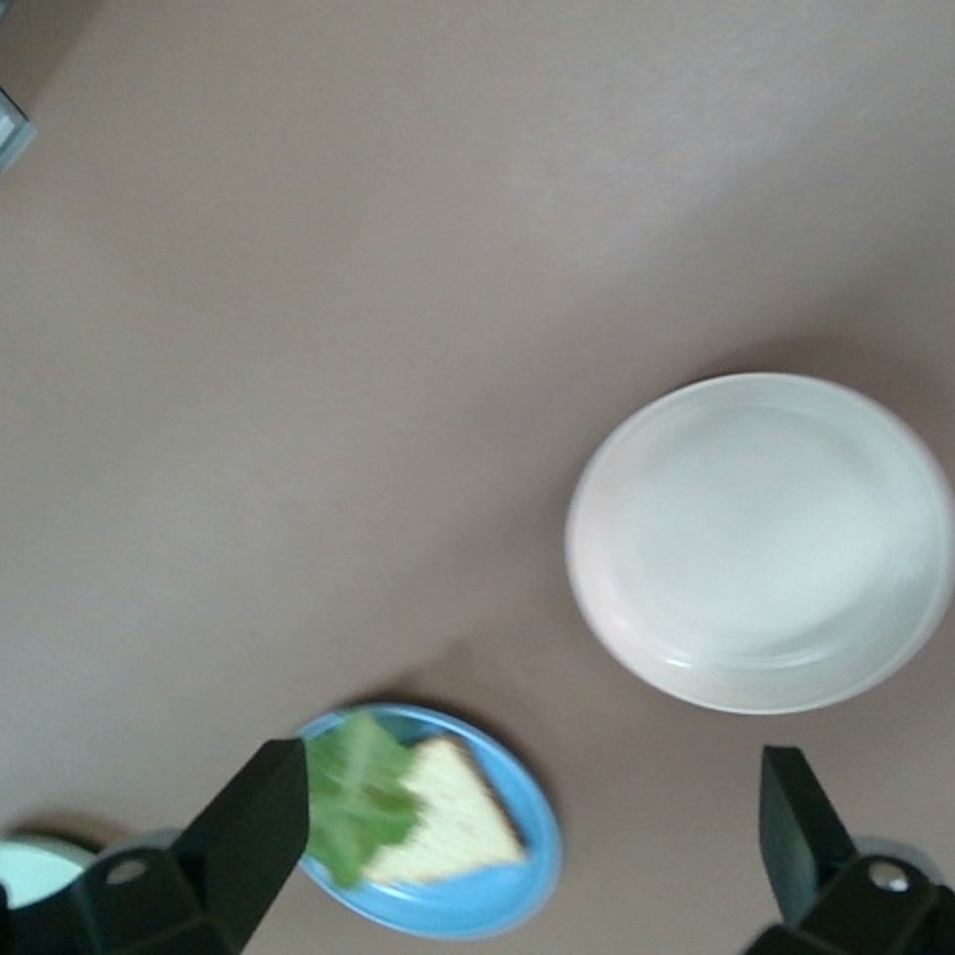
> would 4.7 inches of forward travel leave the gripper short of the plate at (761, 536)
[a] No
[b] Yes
b
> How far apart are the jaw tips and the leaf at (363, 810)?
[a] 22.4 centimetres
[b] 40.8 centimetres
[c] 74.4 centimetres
b
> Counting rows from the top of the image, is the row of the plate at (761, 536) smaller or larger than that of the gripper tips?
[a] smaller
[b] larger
a
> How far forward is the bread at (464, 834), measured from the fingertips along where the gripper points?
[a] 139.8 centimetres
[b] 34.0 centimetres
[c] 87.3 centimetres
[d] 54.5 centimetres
b
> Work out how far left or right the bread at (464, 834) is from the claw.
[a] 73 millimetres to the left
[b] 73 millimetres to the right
a
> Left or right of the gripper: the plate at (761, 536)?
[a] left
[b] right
b
